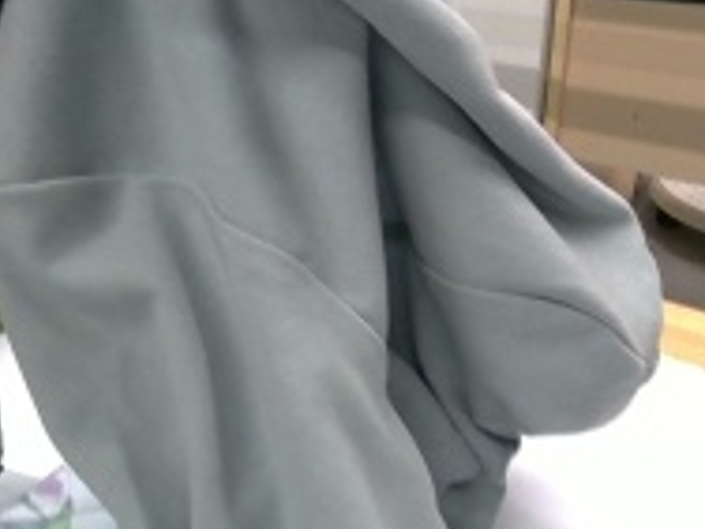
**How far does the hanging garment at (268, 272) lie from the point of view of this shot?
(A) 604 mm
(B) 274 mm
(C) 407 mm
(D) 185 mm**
D

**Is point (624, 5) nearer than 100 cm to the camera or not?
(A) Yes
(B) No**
B

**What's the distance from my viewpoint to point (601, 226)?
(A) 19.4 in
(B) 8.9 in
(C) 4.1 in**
B

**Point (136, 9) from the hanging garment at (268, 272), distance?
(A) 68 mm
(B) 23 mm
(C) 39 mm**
A

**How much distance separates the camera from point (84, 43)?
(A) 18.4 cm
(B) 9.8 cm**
A

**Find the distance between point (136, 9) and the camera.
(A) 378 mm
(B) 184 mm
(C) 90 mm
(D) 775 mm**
B

